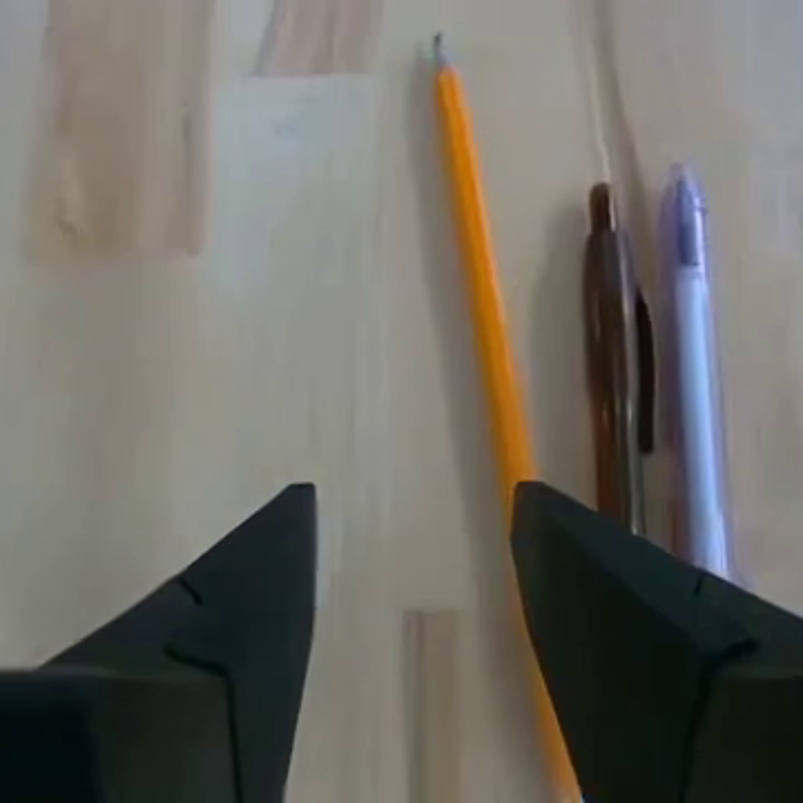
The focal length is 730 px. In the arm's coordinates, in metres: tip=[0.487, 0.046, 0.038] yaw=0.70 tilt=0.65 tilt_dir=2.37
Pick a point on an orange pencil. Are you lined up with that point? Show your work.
Orange pencil: pixel (467, 190)
Where the gripper would land if lowered straight down: (431, 548)
Gap right in the image ≈ 0.010 m
Gap up in the image ≈ 0.079 m
Image right, in the arm's axes = (cos(yaw), sin(yaw)) = (cos(0.70), sin(0.70)) = (0.765, 0.644)
Image up, in the arm's axes = (-sin(yaw), cos(yaw)) = (-0.644, 0.765)
Move = gap right × image right + gap up × image up = 0.010 × (0.765, 0.644) + 0.079 × (-0.644, 0.765) = (-0.043, 0.067) m
Target = tip + move = (0.487, 0.046) + (-0.043, 0.067) = (0.444, 0.113) m
Length of the move = √((-0.043)² + 0.067²) = 0.080 m
Lined up (within 0.02 m)? 0.080 ≥ 0.02, so no
